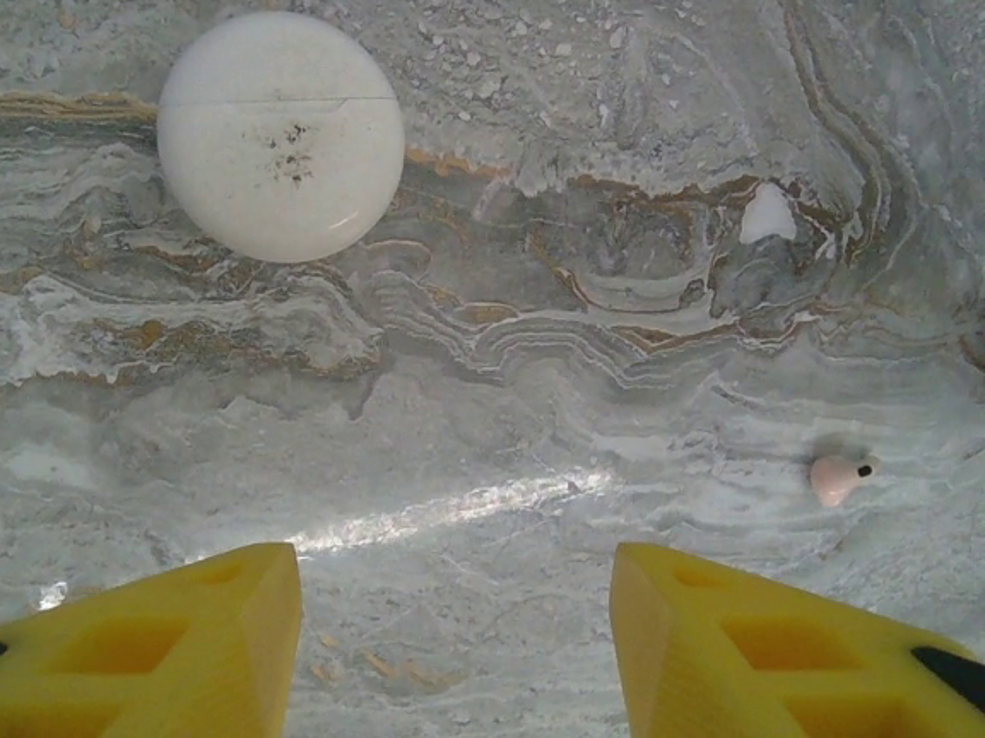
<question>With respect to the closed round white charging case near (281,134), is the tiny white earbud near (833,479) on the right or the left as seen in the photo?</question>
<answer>right</answer>
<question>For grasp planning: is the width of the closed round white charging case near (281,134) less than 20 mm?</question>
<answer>no</answer>
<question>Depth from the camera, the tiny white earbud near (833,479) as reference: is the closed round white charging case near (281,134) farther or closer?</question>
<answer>closer</answer>
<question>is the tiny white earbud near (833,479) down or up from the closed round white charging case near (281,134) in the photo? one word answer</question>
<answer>down</answer>
